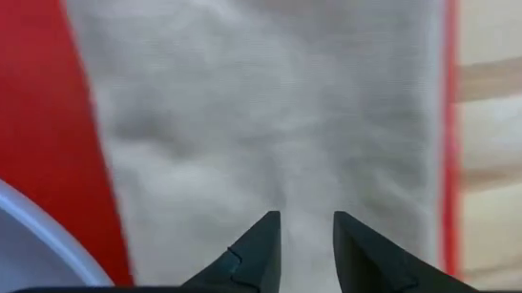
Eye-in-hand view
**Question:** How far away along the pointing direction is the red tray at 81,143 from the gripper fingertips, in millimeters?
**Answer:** Still 17 millimeters.

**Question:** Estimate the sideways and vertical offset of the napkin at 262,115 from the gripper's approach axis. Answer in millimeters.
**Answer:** To line the gripper up with the napkin at 262,115 in its own frame, it should move 18 millimeters to the left and 36 millimeters up.

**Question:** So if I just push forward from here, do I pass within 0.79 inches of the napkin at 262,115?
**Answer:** no

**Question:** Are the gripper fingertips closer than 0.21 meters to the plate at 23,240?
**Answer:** yes

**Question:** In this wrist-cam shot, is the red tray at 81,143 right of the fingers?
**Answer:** no

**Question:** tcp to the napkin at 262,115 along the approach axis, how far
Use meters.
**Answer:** 0.027 meters along the approach axis.

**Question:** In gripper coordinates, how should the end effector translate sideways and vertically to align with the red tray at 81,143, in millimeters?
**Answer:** It's 87 millimeters to the left and 27 millimeters up.

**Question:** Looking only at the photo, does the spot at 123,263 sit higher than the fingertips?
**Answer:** No.

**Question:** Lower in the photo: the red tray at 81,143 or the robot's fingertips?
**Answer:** The robot's fingertips are lower in the photo.

